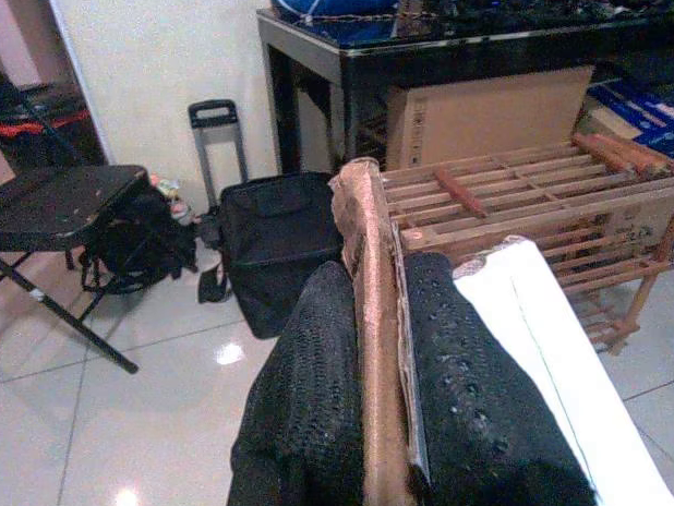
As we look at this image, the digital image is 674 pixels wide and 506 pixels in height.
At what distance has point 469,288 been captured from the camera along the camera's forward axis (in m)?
0.131

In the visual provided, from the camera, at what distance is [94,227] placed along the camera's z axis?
0.921 metres

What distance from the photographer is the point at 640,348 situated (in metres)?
1.048

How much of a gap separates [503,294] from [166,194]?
1.325 metres

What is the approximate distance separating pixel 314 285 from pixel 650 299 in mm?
1394

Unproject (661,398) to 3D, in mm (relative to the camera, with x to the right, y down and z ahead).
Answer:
(692, 311, 940)

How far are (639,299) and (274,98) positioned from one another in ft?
3.595

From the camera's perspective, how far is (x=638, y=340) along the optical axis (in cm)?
106.7

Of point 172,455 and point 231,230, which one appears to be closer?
point 172,455

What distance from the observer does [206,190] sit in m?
1.490

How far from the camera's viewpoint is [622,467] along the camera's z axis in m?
0.106

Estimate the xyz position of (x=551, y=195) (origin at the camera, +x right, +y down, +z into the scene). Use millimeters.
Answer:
(373, -100, 767)

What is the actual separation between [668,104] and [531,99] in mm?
393

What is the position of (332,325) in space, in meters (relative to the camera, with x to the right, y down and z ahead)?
(-0.001, 0.011, 0.068)

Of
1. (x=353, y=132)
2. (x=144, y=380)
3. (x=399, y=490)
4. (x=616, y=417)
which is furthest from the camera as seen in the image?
(x=144, y=380)

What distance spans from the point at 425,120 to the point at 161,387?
812 mm

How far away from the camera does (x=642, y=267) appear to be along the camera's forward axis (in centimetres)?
87.8

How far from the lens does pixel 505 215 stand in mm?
716

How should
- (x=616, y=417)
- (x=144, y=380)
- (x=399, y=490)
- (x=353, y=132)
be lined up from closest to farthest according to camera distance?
1. (x=399, y=490)
2. (x=616, y=417)
3. (x=353, y=132)
4. (x=144, y=380)

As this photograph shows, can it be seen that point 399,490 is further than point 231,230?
No

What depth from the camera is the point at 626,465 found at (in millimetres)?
107

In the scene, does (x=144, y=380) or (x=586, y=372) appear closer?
(x=586, y=372)

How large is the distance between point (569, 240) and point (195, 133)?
42.59 inches
